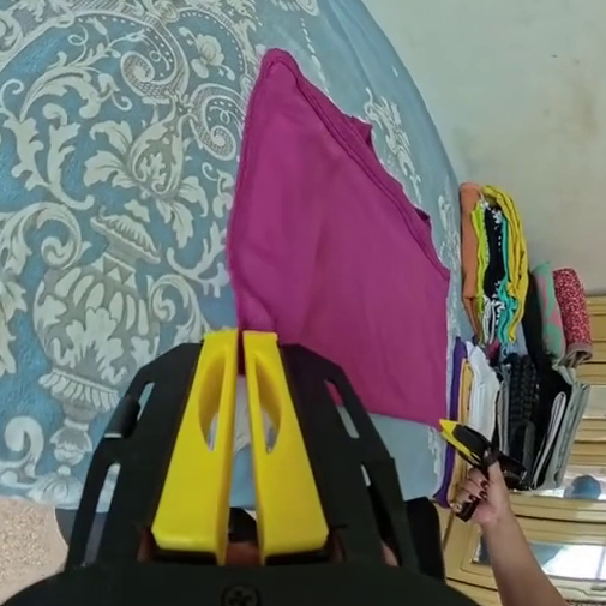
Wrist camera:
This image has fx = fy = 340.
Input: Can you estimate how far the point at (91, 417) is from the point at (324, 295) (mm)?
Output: About 252 mm.
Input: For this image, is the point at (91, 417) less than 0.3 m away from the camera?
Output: Yep.
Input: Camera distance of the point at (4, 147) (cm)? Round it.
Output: About 12 cm.
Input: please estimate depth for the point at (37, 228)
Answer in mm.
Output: About 140 mm.
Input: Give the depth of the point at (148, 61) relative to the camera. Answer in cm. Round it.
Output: About 21 cm.
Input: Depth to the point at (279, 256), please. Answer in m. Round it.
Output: About 0.29 m.
